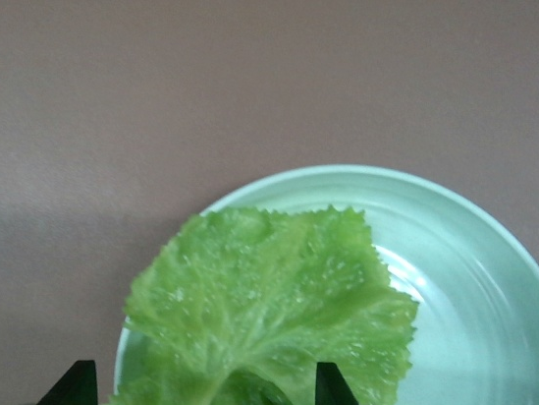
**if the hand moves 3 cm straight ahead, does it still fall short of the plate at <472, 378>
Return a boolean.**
false

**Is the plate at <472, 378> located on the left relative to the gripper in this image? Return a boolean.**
false

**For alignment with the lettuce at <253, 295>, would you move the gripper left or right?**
The answer is right.

